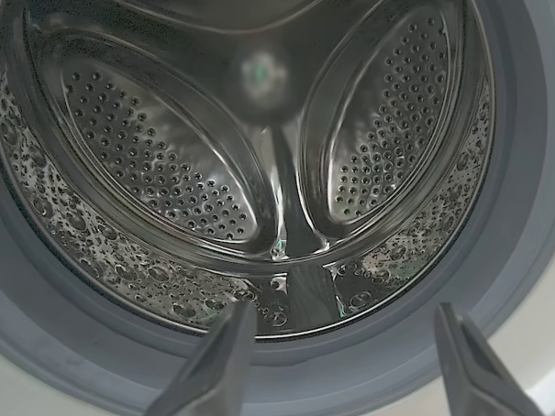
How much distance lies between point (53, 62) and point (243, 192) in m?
0.230

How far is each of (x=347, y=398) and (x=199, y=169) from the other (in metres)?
0.340

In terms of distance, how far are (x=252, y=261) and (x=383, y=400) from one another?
0.342m

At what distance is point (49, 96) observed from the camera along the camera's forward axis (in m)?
0.497

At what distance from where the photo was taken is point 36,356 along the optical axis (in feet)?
0.780

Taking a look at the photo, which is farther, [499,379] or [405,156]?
[405,156]

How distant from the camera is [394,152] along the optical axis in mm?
545

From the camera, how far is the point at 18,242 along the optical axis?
0.255 metres

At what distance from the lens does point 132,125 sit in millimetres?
516

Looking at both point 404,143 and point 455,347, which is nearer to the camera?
point 455,347

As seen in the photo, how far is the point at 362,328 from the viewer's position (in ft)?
0.958

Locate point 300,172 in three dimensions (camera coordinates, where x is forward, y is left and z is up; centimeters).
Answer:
(54.5, -2.7, 3.9)

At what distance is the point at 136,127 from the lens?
516 millimetres

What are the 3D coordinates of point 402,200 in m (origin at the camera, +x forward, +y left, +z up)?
(0.562, -0.158, 0.007)

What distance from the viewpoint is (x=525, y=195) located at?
21.5cm

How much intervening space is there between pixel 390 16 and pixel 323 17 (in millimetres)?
72

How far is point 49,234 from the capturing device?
290 millimetres

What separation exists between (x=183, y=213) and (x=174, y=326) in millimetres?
251

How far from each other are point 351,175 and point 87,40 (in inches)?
12.35

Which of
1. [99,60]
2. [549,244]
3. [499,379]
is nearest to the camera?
[499,379]

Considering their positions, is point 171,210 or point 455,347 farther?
point 171,210

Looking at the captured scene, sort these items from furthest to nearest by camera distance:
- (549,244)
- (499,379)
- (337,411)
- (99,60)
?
(99,60) > (337,411) > (549,244) > (499,379)

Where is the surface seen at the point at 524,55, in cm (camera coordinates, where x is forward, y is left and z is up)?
(18.8, -10.8, 6.8)
